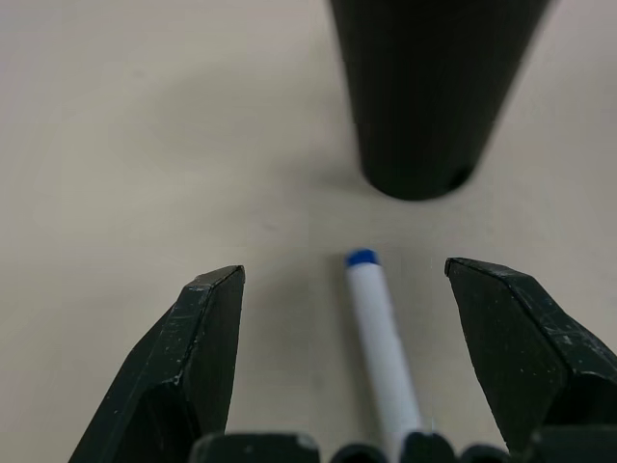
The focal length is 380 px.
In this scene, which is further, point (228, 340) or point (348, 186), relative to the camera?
point (348, 186)

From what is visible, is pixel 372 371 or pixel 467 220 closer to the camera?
pixel 372 371

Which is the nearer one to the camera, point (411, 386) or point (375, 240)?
point (411, 386)

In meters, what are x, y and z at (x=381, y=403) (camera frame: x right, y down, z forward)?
(0.024, 0.057, 0.127)

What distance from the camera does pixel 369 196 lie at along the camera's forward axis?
0.176 m

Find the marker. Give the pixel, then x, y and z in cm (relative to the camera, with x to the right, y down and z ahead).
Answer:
(383, 340), at (2.6, 3.8, 13.4)

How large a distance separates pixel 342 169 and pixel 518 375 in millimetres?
129

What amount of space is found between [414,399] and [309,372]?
3.8cm

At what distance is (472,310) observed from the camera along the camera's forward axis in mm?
91

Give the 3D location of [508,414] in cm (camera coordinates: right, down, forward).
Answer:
(3.9, 3.6, 7.4)

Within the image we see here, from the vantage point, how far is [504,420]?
2.94 inches

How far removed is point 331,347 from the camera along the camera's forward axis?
14.6cm

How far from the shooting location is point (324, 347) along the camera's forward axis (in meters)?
0.146

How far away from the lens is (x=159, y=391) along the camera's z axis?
0.059m

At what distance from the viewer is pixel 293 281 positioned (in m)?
0.160

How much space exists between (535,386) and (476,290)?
0.089ft

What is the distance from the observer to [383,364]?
5.14 inches
